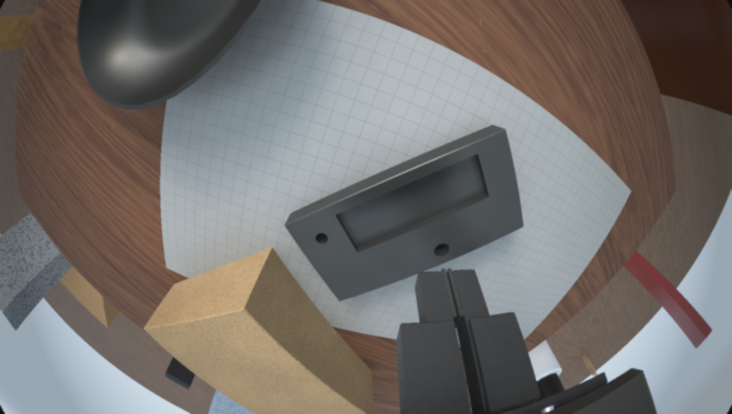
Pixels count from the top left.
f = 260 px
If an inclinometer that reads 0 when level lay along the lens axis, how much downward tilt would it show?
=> 64°
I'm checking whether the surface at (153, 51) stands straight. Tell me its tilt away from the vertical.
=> 61°
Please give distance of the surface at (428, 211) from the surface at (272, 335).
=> 13.2 centimetres
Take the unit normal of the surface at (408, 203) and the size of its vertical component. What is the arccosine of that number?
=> 0°
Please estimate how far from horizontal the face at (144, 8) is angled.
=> 2°
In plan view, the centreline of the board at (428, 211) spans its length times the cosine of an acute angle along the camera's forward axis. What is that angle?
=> 68°
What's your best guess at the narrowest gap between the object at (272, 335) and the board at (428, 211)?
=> 3.0 centimetres
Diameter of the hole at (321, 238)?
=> 0.8 centimetres
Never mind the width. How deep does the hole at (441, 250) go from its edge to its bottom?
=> 0.9 centimetres
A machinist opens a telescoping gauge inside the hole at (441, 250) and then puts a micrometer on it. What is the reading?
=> 1.1 centimetres
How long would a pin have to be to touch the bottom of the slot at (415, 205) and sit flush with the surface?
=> 0.6 centimetres
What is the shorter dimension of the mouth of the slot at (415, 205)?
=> 3.2 centimetres
